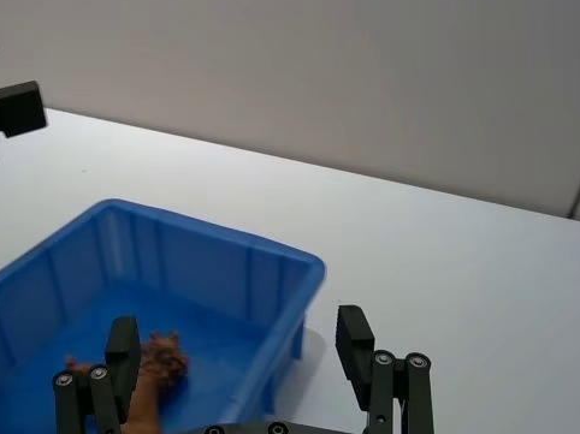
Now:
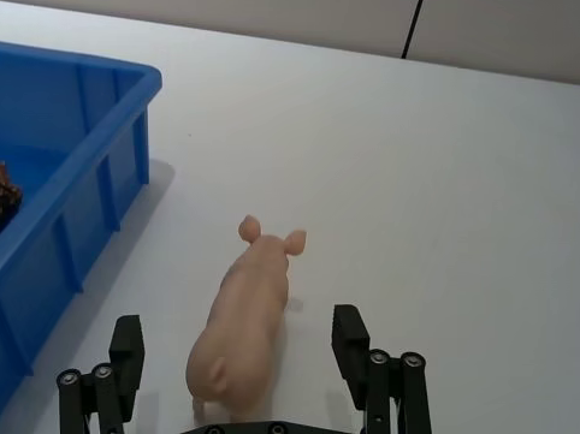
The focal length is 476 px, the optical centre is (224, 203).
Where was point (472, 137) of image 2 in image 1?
out of view
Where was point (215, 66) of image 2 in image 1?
[365, 218]
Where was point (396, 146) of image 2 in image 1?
[567, 339]
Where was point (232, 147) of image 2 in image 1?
[383, 321]
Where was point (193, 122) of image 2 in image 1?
[343, 285]
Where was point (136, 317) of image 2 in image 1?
out of view
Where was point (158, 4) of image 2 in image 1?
[311, 145]
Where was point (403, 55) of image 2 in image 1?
[571, 215]
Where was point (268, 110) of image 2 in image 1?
[420, 276]
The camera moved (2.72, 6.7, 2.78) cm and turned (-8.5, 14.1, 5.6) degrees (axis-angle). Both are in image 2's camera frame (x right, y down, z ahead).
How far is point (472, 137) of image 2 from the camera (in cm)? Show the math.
Match in image 1: out of view, so can't triangulate
Depth ≈ 38.2 cm
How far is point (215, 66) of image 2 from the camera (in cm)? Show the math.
Match in image 1: (365, 218)
Lens distortion: small
Corrected for the turn = (365, 218) rotated by (8.5, -14.1, -5.6) degrees = (242, 140)
Disparity in y = 140 - 66 = 74 px
Pixels from centre = 140 - 203 = -63 px
Depth = (focal length * move down - pixels from centre * move ahead) / disparity = (476 * 6.7 - (-63) * 2.78) / 74 = (3189.2 - (-175.14)) / 74 = 3364.34 / 74 = 45.5 cm
